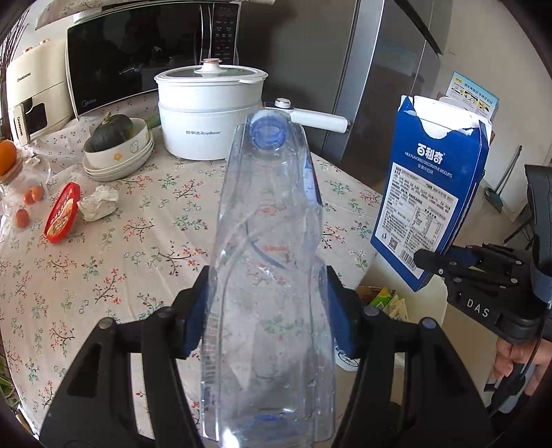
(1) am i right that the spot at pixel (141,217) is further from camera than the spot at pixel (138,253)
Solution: yes
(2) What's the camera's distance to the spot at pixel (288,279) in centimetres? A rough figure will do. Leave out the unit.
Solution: 10
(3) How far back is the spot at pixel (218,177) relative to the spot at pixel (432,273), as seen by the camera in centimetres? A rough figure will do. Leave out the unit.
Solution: 23
